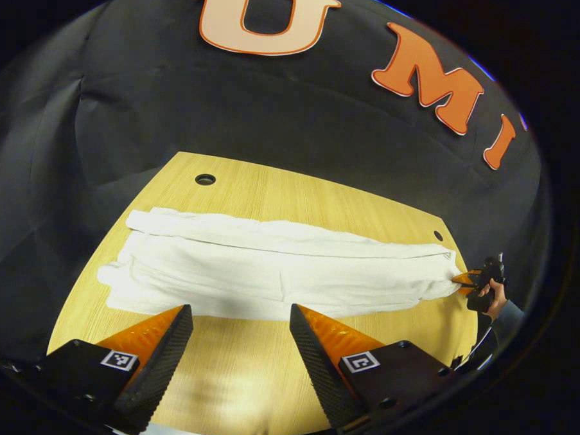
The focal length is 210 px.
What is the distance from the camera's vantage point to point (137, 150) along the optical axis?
479 millimetres

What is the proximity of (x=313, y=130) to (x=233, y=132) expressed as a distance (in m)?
0.223

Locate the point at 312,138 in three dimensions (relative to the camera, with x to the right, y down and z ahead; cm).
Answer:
(7.4, -25.3, 54.8)

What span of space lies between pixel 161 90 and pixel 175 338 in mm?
611

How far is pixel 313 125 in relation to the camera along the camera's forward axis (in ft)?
1.674

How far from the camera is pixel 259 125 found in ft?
1.691

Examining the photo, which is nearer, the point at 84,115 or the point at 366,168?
the point at 84,115

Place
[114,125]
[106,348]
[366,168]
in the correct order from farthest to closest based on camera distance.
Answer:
[366,168] > [114,125] > [106,348]

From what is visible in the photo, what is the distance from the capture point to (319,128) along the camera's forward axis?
51.6 cm

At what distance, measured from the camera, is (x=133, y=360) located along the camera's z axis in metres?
0.046

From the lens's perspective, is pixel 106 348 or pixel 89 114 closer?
pixel 106 348

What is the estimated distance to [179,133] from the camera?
0.497 metres

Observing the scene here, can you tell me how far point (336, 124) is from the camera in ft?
1.636

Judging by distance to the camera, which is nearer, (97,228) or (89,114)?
(89,114)

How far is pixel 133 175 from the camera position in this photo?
0.514 meters

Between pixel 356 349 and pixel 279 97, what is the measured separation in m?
0.557

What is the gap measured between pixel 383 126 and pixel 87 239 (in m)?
1.007

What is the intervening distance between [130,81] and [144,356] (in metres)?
0.637

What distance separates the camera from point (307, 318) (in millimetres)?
124

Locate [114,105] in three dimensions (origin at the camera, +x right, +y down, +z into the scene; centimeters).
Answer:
(-44.7, -36.8, 32.6)

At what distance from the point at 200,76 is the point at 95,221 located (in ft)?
2.013

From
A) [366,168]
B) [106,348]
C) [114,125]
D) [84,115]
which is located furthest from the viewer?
[366,168]

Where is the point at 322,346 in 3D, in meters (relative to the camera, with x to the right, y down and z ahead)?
(0.022, 0.076, 0.090)
